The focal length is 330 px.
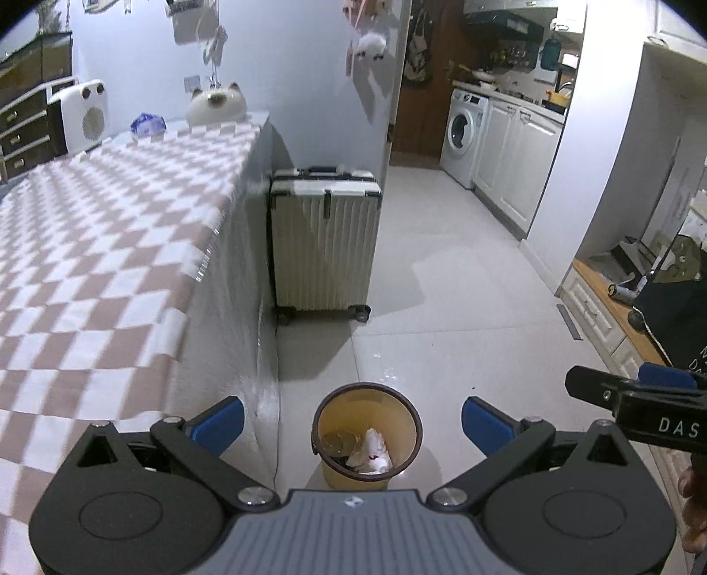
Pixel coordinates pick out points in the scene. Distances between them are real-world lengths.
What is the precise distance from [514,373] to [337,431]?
29.92 inches

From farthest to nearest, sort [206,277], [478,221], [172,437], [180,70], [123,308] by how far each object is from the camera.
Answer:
[478,221] > [180,70] > [206,277] > [123,308] > [172,437]

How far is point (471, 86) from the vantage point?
207.2cm

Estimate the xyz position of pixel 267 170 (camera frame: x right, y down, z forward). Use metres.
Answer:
(-0.239, -0.427, 0.831)

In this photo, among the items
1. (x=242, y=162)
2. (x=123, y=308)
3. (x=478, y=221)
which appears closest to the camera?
(x=123, y=308)

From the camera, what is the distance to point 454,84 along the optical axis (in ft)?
7.582

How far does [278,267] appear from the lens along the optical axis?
108.1 centimetres

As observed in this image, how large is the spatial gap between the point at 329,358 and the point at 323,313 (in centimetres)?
23.1

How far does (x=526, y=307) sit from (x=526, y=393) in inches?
21.10

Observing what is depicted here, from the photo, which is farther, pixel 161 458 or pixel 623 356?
pixel 623 356

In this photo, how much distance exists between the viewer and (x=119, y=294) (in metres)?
0.234

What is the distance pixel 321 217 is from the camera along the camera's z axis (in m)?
0.971

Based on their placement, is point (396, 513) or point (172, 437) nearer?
point (396, 513)

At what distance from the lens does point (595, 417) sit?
3.410ft

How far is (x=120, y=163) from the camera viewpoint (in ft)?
1.664

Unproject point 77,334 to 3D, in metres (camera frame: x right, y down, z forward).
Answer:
(-0.222, 0.009, 0.198)

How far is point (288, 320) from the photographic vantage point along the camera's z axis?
1.243m

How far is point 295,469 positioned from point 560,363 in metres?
1.152

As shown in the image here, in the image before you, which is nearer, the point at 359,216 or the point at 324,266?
the point at 359,216

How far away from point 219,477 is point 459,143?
299.8 cm

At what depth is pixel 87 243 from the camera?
0.290 m

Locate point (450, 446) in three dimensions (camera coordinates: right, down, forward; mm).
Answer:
(307, 386, 958)

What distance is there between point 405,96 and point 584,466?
3.316 m
